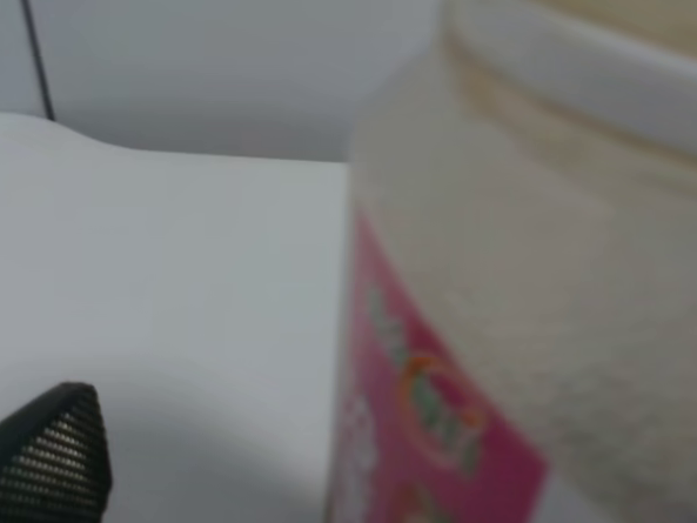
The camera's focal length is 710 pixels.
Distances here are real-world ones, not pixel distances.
- distance the spot at pixel column 679, row 188 to the spot at pixel column 163, row 471: 25.0 centimeters
- depth order the spot at pixel column 662, row 74 vs the spot at pixel column 163, row 471 - farther: the spot at pixel column 662, row 74
- point-to-point distance the spot at pixel column 148, row 505–the spot at pixel column 86, row 171: 17.3 centimeters
